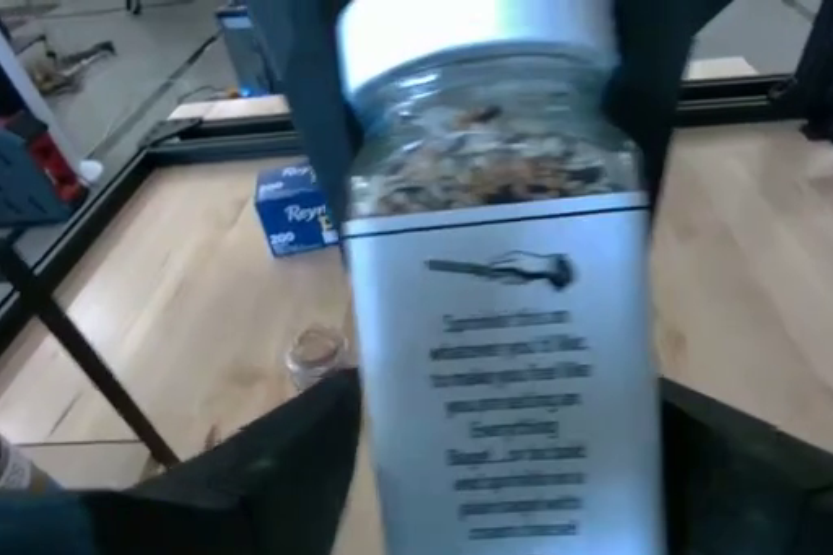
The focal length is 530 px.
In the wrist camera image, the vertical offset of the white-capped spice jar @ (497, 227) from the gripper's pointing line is 40 mm up.
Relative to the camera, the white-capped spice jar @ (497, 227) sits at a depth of 69 mm.
